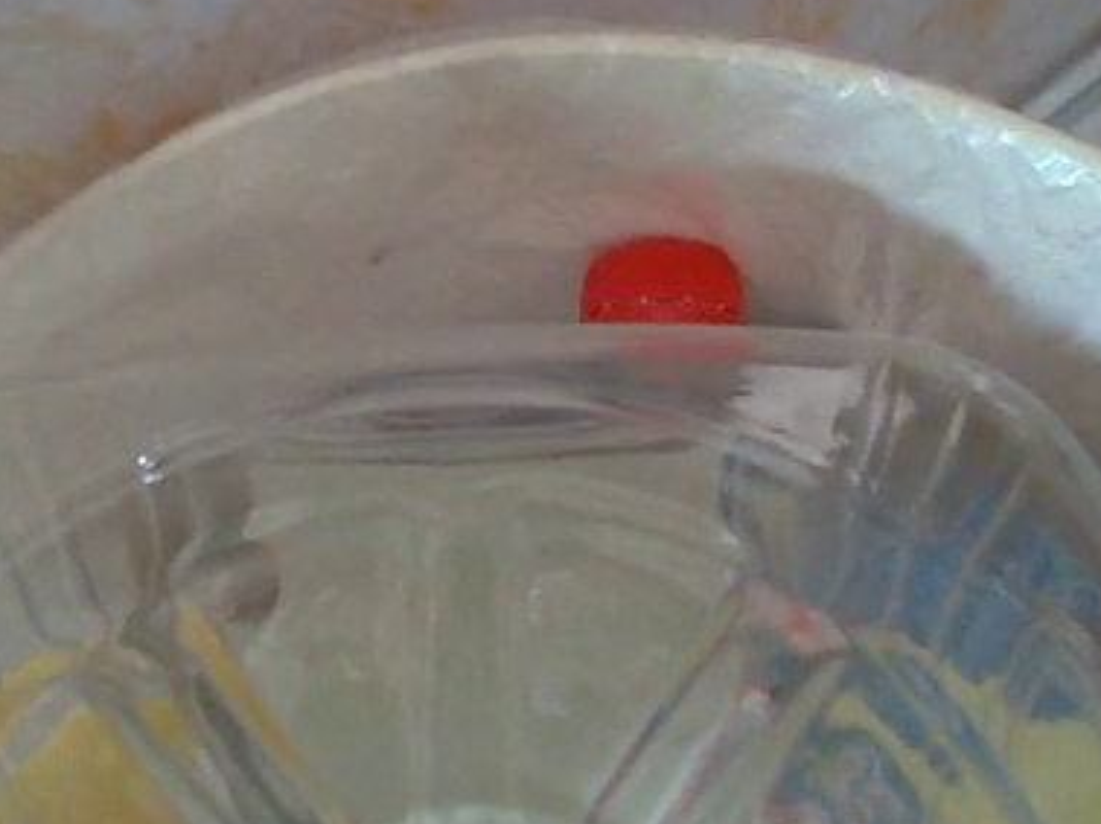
What is the longest measurement of the red cap seen at (x=659, y=275)? Answer in a sentence.

The longest measurement of the red cap seen at (x=659, y=275) is around 3 centimeters.

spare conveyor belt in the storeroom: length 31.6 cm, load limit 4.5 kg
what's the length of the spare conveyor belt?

31.6 cm

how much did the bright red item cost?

Can't tell its price from a photo.

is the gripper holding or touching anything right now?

I can't make out the gripper clearly enough to say if it's holding anything.

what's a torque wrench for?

It tightens bolts or nuts to a set torque.

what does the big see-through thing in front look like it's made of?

It looks like clear plastic.

